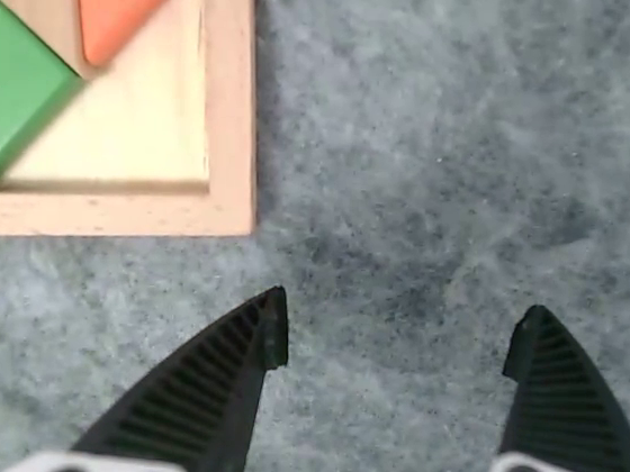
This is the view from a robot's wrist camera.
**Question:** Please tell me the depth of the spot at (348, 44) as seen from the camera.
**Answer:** 4.7in.

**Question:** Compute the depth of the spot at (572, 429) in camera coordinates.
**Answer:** 3.4in.

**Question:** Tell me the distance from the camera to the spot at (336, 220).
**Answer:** 5.1in.

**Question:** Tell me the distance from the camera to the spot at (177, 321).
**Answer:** 5.3in.

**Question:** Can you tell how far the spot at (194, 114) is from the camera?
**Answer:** 4.7in.

